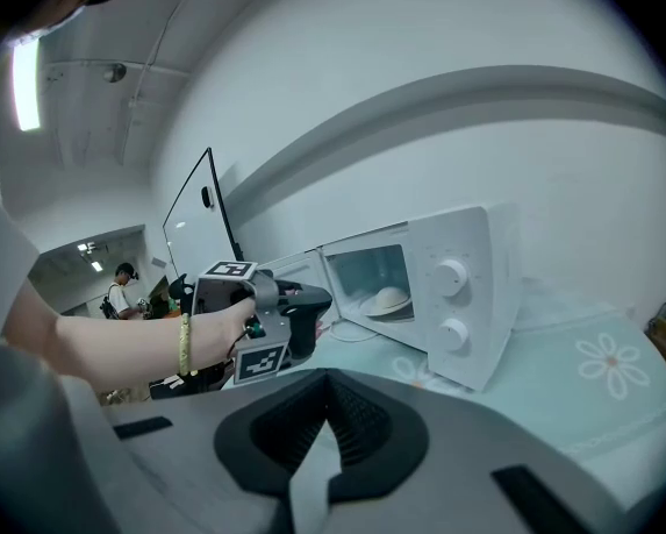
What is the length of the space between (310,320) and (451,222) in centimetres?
21.8

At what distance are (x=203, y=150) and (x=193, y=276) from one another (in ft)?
3.17

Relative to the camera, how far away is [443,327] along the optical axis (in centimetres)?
19.7

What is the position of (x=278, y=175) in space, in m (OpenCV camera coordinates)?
(-0.308, -0.532, 0.927)

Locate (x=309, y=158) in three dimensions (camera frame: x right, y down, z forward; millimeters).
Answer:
(-115, -562, 834)

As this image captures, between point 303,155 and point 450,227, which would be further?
point 303,155

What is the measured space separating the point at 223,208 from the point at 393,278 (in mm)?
880

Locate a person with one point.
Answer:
(123, 290)

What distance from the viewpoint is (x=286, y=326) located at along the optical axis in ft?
0.59

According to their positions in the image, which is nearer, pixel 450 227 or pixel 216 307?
pixel 450 227

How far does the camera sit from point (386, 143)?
0.67 metres

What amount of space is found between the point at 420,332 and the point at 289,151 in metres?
0.90

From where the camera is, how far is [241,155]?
32.93 inches

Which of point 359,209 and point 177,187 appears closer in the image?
point 359,209

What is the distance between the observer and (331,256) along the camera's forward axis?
532 mm

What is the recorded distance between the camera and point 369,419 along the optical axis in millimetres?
61

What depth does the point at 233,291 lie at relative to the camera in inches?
8.19

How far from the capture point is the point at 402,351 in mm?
339
